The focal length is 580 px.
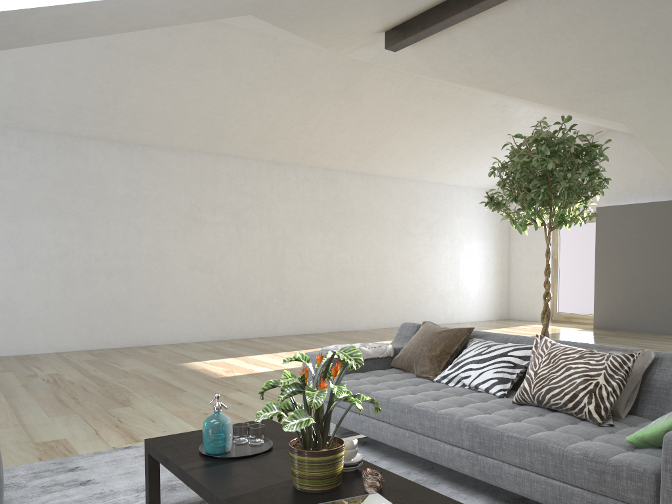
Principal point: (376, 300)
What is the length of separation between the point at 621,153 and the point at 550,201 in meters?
8.13

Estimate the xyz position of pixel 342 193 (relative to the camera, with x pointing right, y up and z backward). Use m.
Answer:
(-0.58, 1.83, -10.03)

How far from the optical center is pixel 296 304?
31.4 ft

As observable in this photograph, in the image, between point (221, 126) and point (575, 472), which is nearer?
point (575, 472)

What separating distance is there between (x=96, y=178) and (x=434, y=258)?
20.2ft

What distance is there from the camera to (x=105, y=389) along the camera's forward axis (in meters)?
5.17

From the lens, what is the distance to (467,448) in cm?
261

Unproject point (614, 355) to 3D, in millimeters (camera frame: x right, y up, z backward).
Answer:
(1068, -247, -2611)

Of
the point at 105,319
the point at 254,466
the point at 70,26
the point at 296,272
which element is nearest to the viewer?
the point at 254,466

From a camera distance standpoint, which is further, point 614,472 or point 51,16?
point 51,16

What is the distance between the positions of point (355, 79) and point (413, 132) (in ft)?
6.15

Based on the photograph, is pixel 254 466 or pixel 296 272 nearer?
pixel 254 466

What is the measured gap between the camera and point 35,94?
6600mm

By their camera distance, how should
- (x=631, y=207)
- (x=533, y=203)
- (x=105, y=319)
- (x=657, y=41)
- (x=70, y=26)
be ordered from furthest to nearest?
(x=631, y=207) → (x=105, y=319) → (x=657, y=41) → (x=533, y=203) → (x=70, y=26)

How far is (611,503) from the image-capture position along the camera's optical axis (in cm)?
207

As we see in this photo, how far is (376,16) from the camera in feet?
17.4

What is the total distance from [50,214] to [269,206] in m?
3.07

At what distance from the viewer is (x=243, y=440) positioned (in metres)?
2.48

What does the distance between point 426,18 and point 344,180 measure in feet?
14.4

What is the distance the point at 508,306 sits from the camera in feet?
42.1

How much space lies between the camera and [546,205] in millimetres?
3547

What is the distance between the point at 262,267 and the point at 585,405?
23.7ft

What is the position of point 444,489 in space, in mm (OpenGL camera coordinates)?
(331, -917, -2827)
